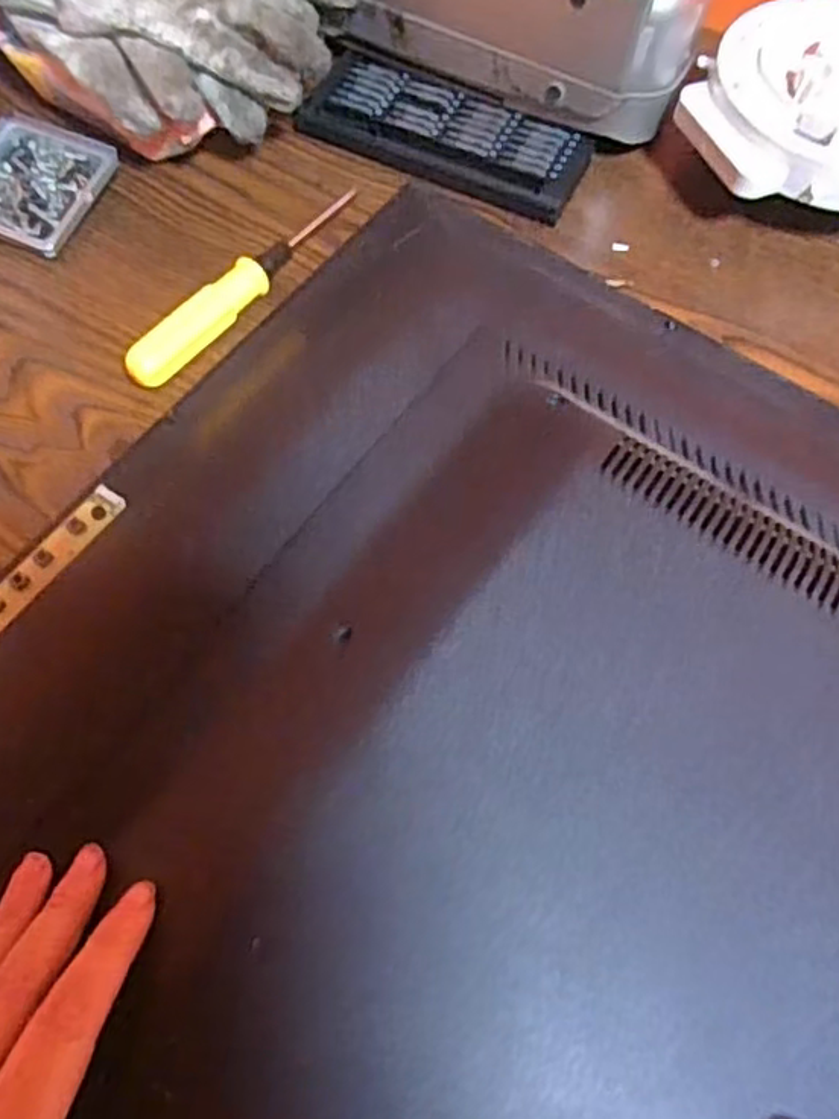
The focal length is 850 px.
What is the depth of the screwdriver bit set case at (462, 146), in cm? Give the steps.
Edges: (319, 84), (580, 181)
Physical size parallel to the image plane ≈ 15.3 cm
Apparent size = √((580 - 319)² + (181 - 84)²) = 278 px
Distance from the camera = focal length × physical size / apparent size = 850 × 15.3 / 278 = 46.8 cm
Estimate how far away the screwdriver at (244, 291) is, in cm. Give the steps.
Edges: (132, 381), (355, 189)
Physical size parallel to the image plane ≈ 14.3 cm
Apparent size = √((355 - 132)² + (381 - 189)²) = 294 px
Distance from the camera = focal length × physical size / apparent size = 850 × 14.3 / 294 = 41.3 cm
